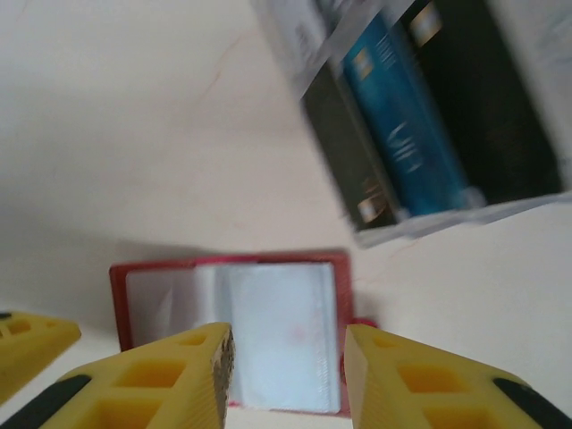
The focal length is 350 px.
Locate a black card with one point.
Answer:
(487, 89)

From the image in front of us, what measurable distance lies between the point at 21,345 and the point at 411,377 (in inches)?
8.38

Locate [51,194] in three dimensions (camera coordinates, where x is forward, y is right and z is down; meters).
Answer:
(0.264, -0.177, -0.015)

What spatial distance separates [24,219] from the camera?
0.890 ft

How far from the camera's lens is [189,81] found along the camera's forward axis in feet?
0.76

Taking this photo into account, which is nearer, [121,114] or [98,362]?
[98,362]

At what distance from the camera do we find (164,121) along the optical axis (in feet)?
0.78

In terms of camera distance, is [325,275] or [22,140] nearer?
[325,275]

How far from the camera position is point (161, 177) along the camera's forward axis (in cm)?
24.2

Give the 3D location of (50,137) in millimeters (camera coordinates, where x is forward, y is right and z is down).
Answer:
(260, -175, -58)

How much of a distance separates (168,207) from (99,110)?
87mm

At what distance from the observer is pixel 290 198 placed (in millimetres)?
223

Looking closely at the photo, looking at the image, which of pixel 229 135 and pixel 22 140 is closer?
pixel 229 135

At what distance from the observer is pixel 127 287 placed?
0.836 feet

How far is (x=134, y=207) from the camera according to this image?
24.9 centimetres

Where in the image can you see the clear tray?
[304,54]

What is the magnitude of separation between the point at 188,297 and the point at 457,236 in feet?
0.58

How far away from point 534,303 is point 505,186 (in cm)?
11.3

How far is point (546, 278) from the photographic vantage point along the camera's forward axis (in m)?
0.19

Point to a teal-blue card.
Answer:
(402, 125)
